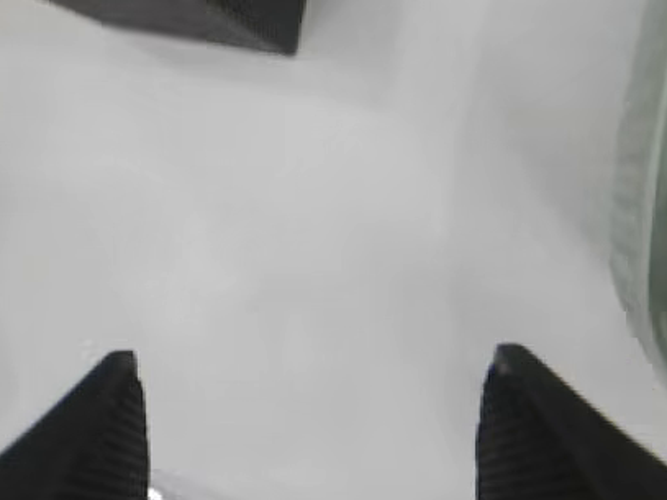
does the spot at (x=590, y=451) sit further than 20 cm away from the lens
Answer: No
Judge whether the spot at (x=340, y=20) lies more than 60 cm away from the camera.
Answer: No
Which one is more in the foreground, the spot at (x=577, y=63) or the spot at (x=81, y=386)? Answer in a sentence.
Answer: Of the spot at (x=577, y=63) and the spot at (x=81, y=386), nearest the camera position is the spot at (x=81, y=386).
I need the actual distance from the spot at (x=399, y=423) to the spot at (x=577, y=63), not the on-screen one. Answer in a sentence.
Answer: The Euclidean distance from the spot at (x=399, y=423) to the spot at (x=577, y=63) measures 13.3 cm.
Estimate the camera's range to the spot at (x=222, y=281). Answer in a sentence.
Answer: Along the camera's viewing axis, the spot at (x=222, y=281) is 28.4 cm out.
How much distance separates the camera from the spot at (x=182, y=386)? Answer in a sentence.
Answer: The spot at (x=182, y=386) has a depth from the camera of 29.0 cm.
